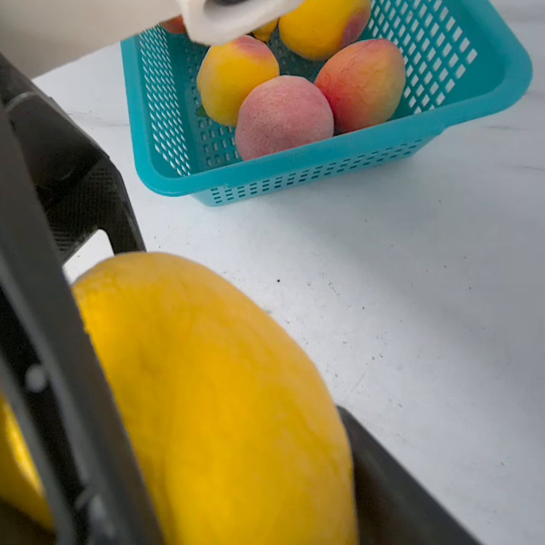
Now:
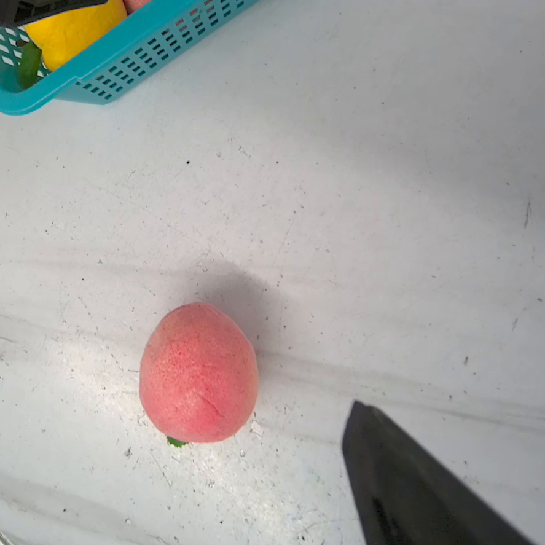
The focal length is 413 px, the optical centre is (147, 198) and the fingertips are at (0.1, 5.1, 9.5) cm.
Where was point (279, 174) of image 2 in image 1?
[364, 319]
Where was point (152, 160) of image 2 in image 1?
[244, 267]
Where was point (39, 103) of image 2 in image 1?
[187, 193]
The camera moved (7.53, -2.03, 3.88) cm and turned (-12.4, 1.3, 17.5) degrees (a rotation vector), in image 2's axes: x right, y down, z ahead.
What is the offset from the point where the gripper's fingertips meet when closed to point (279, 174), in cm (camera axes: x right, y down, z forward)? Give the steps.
In image 1: (364, 319)
Lens distortion: small
Corrected for the turn = (364, 319) rotated by (12.4, -1.3, -17.5) degrees = (360, 161)
Parallax in x = 360 - 279 = 81 px
Pixels from centre = 360 - 147 = 213 px
Depth = (focal length * move right - pixels from centre * move ahead) / parallax = (413 * 7.53 - 213 * 3.88) / 81 = (3109.89 - 826.44) / 81 = 2283.45 / 81 = 28.2 cm
Right of the camera = (x - centre x) * depth / focal length = (279 - 147) * 28.2 / 413 = 9.0 cm
Down from the camera = (y - centre y) * depth / focal length = (174 - 198) * 28.2 / 413 = -1.6 cm
From the fingertips = (right, down, depth) - fingertips = (9.0, -1.6, 28.2) - (0.1, 5.1, 9.5) = (8.9, -6.7, 18.7) cm
Is that point where the fingertips would close? no
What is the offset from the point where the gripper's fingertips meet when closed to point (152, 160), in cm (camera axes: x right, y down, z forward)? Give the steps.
In image 1: (244, 267)
Lens distortion: small
Corrected for the turn = (244, 267) rotated by (12.4, -1.3, -17.5) degrees = (236, 148)
Parallax in x = 236 - 152 = 84 px
Pixels from centre = 236 - 147 = 89 px
Depth = (focal length * move right - pixels from centre * move ahead) / parallax = (413 * 7.53 - 89 * 3.88) / 84 = (3109.89 - 345.32) / 84 = 2764.57 / 84 = 32.9 cm
Right of the camera: about 0.4 cm
Down from the camera: about -2.8 cm
From the fingertips = (right, down, depth) - fingertips = (0.4, -2.8, 32.9) - (0.1, 5.1, 9.5) = (0.3, -7.9, 23.4) cm
Is that point where the fingertips would close? no
